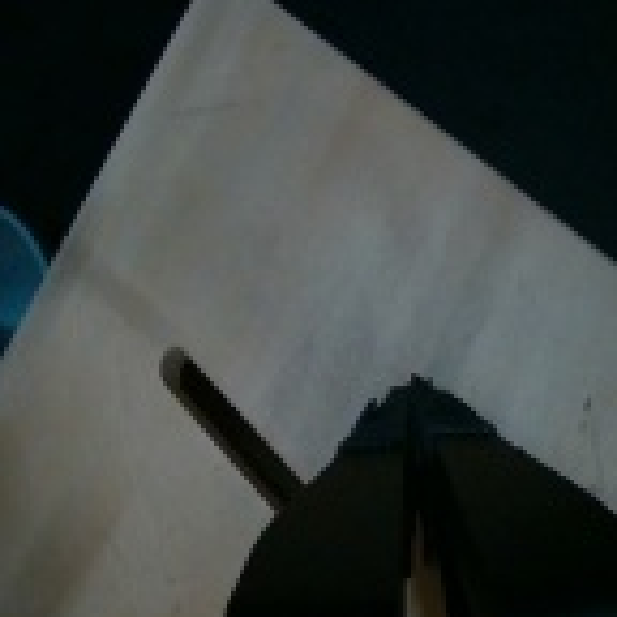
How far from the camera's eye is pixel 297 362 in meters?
0.156

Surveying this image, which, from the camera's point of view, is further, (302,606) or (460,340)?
(460,340)

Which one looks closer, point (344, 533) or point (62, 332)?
point (344, 533)

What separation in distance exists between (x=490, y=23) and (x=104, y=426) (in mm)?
198

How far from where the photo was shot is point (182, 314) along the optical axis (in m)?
0.171

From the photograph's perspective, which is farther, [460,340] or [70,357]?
[70,357]

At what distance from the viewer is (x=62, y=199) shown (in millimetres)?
355

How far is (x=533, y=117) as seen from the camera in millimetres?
261

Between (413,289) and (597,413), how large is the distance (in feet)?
0.144

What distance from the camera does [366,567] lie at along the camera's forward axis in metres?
0.079

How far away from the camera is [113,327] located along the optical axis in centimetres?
17.8

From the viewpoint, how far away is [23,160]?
37.2cm

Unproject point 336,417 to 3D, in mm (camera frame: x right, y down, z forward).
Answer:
(6, 18, 150)

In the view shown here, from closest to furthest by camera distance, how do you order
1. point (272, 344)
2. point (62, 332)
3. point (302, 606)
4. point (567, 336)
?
point (302, 606)
point (567, 336)
point (272, 344)
point (62, 332)

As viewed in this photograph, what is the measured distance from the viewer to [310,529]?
88 millimetres

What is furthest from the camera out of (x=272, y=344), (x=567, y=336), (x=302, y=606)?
(x=272, y=344)

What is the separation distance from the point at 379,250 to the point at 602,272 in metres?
0.049

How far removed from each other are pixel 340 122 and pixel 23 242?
0.160 metres

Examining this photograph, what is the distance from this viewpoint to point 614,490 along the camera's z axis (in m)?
0.125

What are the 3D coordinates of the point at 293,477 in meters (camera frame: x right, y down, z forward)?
(-0.003, 0.029, 0.153)

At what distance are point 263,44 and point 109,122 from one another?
7.77 inches

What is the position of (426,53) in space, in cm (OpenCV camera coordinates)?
(5.1, -8.2, 28.6)

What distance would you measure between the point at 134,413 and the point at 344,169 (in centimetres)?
6.8
